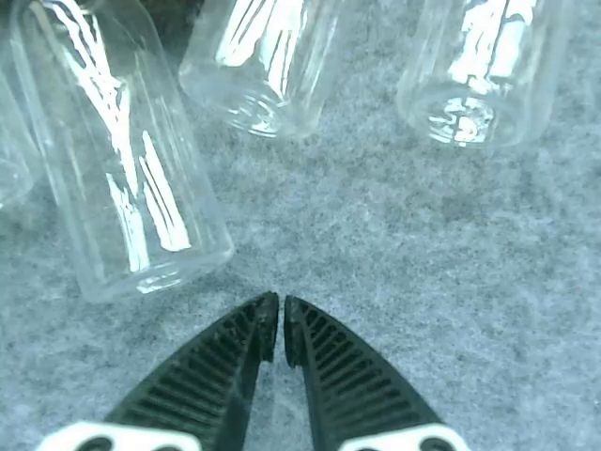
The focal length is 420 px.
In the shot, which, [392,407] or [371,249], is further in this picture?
[371,249]

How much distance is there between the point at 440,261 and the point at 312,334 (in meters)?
0.052

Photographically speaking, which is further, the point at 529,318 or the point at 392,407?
the point at 529,318

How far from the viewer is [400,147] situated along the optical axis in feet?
0.466

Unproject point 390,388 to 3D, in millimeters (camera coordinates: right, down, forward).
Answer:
(17, 34, 90)

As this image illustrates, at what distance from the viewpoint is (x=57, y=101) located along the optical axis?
148mm

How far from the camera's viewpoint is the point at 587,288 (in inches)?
5.23

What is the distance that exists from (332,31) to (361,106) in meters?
0.029

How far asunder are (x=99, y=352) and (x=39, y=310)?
2.5 centimetres

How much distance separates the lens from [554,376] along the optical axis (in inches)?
5.10

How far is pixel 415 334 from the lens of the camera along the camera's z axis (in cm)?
13.3

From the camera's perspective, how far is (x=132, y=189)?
0.144m

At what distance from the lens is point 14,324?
13.9 centimetres

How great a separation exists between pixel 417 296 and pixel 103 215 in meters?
0.107

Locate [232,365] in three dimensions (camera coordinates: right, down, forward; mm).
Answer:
(-18, 32, 96)

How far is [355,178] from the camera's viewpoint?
14.1cm

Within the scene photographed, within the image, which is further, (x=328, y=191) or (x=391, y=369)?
(x=328, y=191)

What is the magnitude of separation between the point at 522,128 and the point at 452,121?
23mm

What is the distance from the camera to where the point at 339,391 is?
8.9 centimetres

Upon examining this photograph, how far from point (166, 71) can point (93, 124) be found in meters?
0.031

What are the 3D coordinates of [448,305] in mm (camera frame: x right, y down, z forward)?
(43, 25, 134)
